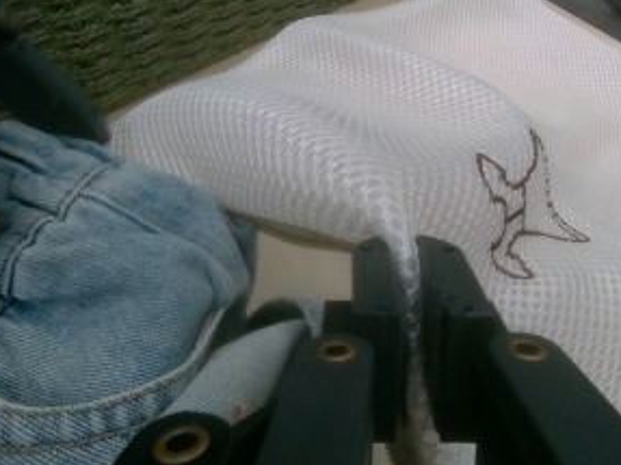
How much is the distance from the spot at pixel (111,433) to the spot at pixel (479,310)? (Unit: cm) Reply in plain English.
Straight line: 8.6 centimetres.
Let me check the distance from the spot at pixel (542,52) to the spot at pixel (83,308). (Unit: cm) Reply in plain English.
About 36.0 centimetres apart.
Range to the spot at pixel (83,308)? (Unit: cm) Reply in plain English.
Approximately 13.0 centimetres.
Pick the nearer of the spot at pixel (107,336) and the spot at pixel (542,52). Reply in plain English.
That's the spot at pixel (107,336).
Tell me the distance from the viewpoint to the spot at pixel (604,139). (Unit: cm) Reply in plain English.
Depth: 30.6 centimetres.
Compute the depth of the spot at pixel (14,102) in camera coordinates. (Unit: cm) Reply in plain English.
17.4 centimetres.
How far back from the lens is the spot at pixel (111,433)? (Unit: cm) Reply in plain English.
11.0 centimetres from the camera.
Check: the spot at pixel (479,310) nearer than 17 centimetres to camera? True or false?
True.
